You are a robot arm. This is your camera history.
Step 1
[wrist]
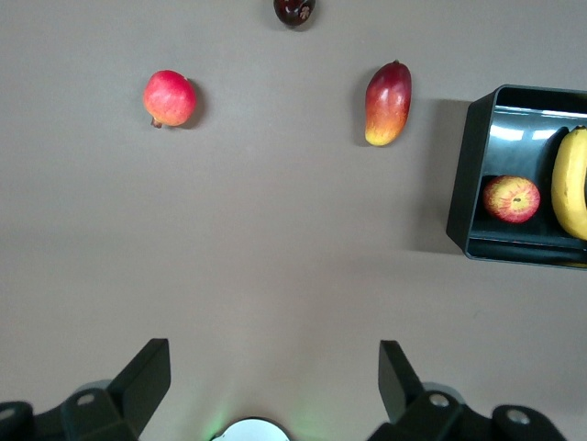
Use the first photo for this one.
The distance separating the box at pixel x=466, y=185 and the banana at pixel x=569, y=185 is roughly 16.5 cm.
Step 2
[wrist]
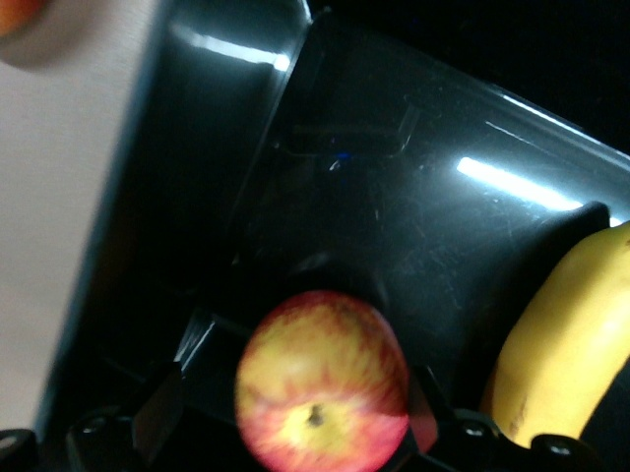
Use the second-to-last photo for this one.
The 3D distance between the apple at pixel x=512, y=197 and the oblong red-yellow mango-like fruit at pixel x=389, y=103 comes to 23.2 cm.
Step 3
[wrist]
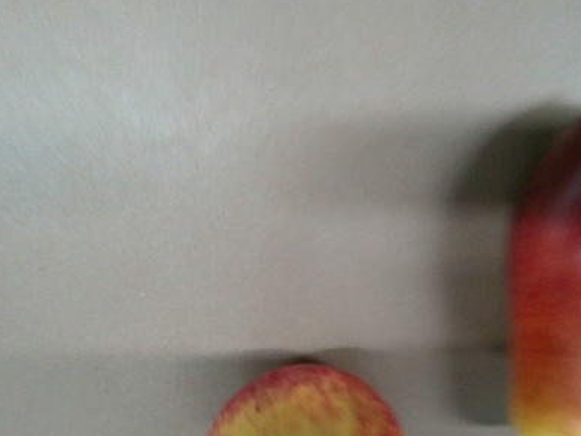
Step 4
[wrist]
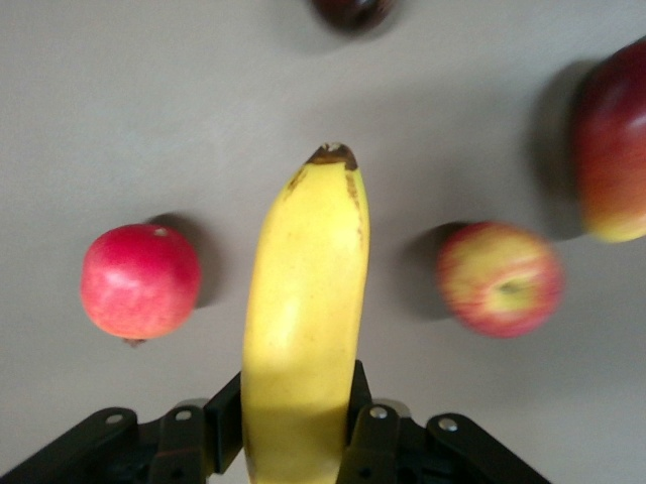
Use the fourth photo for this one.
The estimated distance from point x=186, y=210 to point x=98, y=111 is 9.1 cm.
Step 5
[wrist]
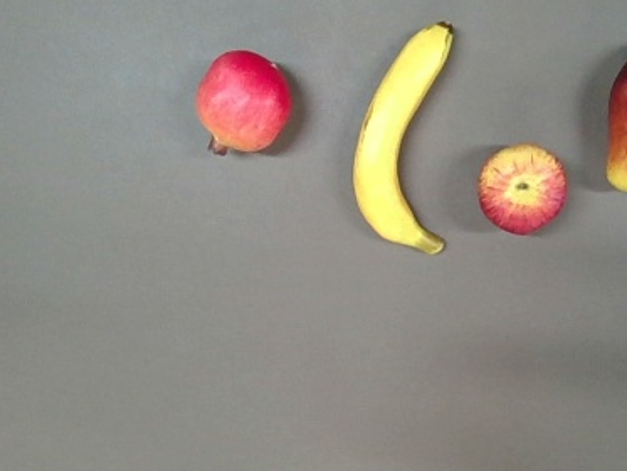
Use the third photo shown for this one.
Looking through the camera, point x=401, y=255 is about 21.0 cm away.
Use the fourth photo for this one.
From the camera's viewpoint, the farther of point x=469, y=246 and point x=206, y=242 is point x=206, y=242.
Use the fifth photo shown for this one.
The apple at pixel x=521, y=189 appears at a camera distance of 50.3 cm.
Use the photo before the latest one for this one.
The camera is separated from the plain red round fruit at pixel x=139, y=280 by 24.2 cm.
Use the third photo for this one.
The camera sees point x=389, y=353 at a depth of 21.5 cm.
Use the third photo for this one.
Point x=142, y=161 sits 21.2 cm from the camera.
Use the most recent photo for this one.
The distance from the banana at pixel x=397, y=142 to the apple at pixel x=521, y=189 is 11.3 cm.
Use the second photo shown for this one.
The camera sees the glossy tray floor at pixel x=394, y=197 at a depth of 18.1 cm.
